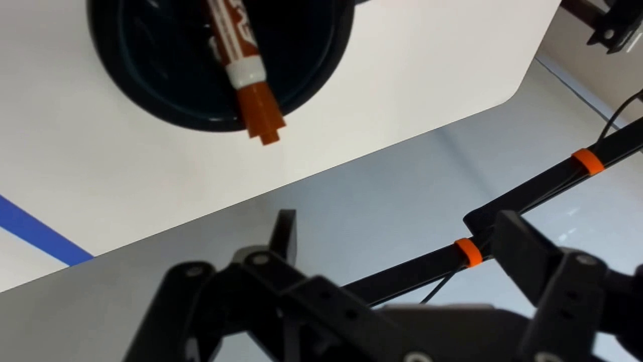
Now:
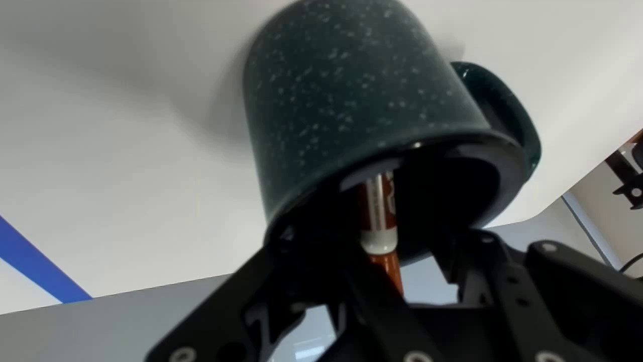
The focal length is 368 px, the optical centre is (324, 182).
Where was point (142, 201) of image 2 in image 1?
[82, 133]
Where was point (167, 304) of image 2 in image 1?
hidden
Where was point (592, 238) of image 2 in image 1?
hidden
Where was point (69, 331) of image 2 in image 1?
[130, 332]
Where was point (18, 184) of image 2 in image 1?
out of view
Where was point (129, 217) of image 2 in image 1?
[80, 154]
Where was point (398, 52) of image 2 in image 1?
out of view
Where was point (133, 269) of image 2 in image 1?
[116, 217]
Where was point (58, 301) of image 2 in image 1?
[65, 265]
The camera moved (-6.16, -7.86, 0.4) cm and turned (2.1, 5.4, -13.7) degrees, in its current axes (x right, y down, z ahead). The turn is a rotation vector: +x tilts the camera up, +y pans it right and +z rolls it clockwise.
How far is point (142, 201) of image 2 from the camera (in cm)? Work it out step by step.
Same point in image 1: (82, 133)
Lens distortion: small
Corrected for the turn = (82, 133) rotated by (-2.1, -5.4, 13.7) degrees = (50, 80)
Parallax in y = 80 - 201 = -121 px
Pixels from centre = 80 - 182 = -102 px
Depth = (focal length * move down - pixels from centre * move ahead) / parallax = (368 * (-7.86) - (-102) * 0.4) / (-121) = (-2892.48 - (-40.8)) / (-121) = -2851.68 / (-121) = 23.6 cm
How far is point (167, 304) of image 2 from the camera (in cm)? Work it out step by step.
Same point in image 1: hidden, so can't triangulate
Depth ~ 98.1 cm
